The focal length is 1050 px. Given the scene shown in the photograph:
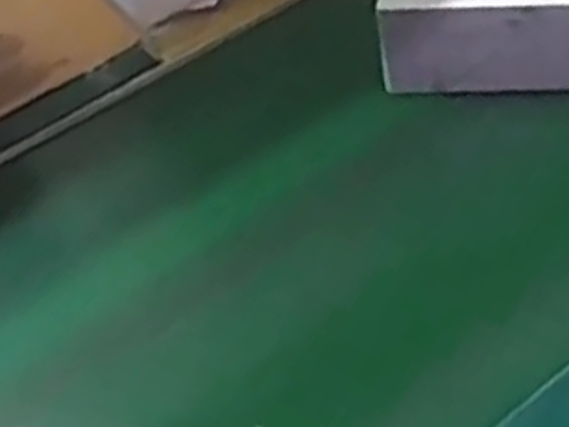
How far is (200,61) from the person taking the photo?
0.90 metres

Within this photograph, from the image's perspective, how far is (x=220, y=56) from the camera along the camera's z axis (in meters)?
0.91

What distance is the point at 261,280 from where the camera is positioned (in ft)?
2.34

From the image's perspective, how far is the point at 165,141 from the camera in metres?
0.89

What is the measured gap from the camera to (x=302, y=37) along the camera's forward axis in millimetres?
921

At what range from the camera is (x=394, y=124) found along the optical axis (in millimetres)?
793

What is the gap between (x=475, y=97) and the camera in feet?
2.63

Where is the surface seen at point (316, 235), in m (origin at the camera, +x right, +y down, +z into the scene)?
(0.023, 0.015, 0.728)

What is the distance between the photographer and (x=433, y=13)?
2.435 ft

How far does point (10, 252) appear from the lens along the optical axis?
0.84 m
